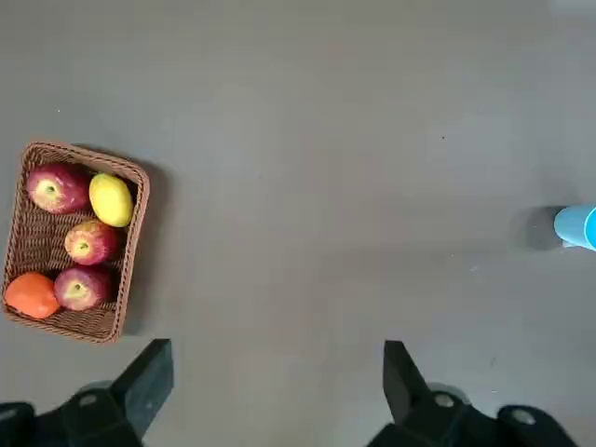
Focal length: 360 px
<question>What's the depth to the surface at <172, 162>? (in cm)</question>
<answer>59.5 cm</answer>
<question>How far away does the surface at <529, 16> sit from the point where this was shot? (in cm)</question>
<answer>55.5 cm</answer>
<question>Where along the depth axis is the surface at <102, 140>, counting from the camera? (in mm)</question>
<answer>591 mm</answer>
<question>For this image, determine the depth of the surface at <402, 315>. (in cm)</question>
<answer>62.8 cm</answer>
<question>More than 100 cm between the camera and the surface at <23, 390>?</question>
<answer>no</answer>
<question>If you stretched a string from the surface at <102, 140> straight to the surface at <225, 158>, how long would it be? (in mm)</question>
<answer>205 mm</answer>
